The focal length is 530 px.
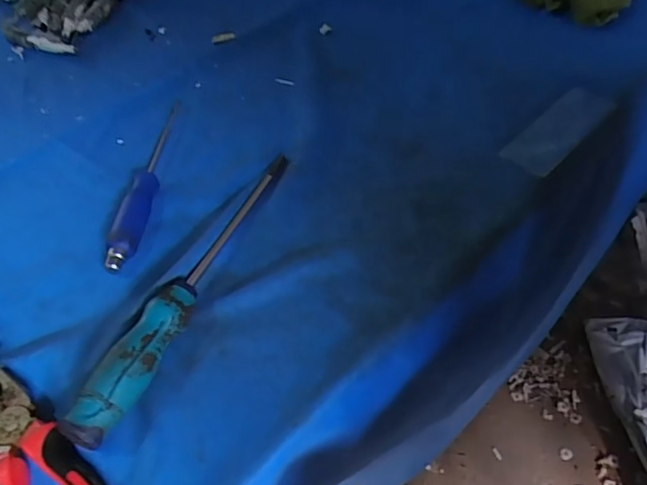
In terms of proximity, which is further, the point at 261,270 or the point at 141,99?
the point at 141,99

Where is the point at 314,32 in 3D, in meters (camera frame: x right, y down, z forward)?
(-0.010, -0.220, 0.550)

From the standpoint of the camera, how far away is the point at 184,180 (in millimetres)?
430

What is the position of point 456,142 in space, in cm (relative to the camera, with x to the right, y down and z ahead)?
(10.8, -8.1, 42.7)

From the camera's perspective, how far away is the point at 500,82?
18.23 inches

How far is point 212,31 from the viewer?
1.871ft

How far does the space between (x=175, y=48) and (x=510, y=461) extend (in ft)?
2.583

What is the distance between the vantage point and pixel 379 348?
0.322 m

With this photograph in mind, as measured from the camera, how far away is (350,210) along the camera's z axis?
39.0cm

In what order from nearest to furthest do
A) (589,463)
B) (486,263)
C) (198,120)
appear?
1. (486,263)
2. (198,120)
3. (589,463)

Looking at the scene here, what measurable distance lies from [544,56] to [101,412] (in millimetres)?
454

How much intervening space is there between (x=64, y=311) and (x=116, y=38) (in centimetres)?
37.4

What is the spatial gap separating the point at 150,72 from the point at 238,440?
1.331 ft

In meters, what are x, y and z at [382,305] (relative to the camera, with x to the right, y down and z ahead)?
(0.038, 0.040, 0.335)

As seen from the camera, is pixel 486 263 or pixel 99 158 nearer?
pixel 486 263

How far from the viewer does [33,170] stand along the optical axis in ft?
1.499

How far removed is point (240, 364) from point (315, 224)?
116mm

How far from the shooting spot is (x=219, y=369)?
317mm

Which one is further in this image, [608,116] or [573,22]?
[573,22]

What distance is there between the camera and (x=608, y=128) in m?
0.430

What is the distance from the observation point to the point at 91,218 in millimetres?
421

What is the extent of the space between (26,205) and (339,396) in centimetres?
30.9

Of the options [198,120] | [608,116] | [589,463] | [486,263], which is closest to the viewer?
[486,263]
